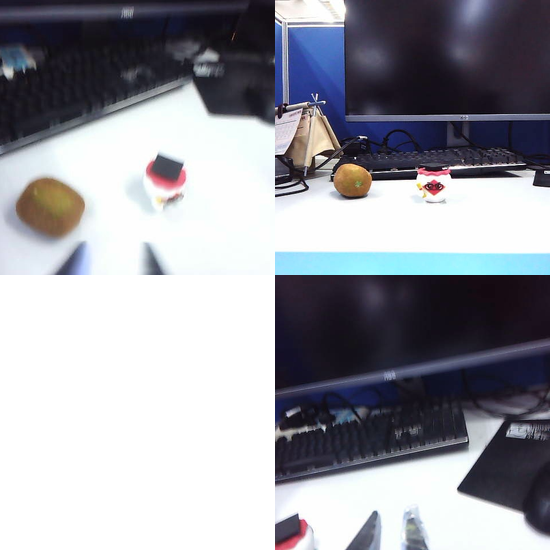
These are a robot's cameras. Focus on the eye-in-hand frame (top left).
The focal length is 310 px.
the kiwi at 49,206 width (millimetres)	67
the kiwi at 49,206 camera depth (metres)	0.318
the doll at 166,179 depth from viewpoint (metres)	0.368
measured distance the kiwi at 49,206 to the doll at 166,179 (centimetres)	13.4
